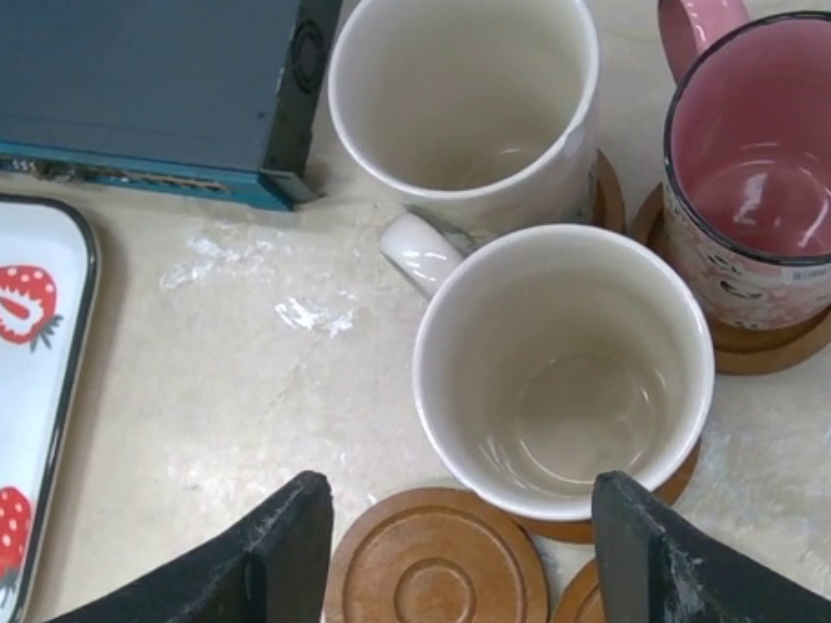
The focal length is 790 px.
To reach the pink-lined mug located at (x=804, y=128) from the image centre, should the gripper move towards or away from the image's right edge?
Towards
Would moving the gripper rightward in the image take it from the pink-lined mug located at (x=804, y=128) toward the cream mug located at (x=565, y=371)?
No
